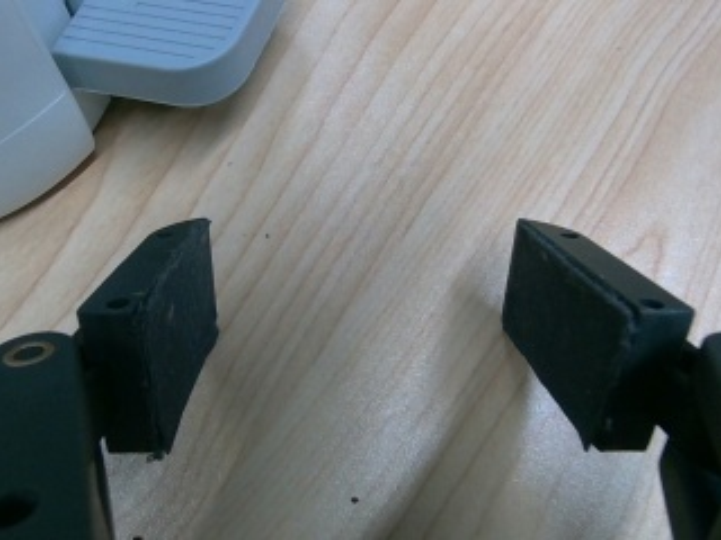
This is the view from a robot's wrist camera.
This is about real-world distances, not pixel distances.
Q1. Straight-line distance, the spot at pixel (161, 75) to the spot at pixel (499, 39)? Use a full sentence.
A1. A straight line from the spot at pixel (161, 75) to the spot at pixel (499, 39) would be 3.9 in long.

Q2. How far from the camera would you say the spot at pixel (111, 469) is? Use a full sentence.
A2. The spot at pixel (111, 469) sits 3.5 in from the camera.

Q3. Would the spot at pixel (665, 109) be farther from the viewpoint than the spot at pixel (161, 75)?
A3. Yes

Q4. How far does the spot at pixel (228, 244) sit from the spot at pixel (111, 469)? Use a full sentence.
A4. Taking depth into account, the spot at pixel (111, 469) and the spot at pixel (228, 244) are 2.0 in apart.

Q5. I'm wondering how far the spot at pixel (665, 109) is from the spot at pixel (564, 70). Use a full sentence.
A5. In the real scene, the spot at pixel (564, 70) and the spot at pixel (665, 109) are separated by 1.1 in, point to point.

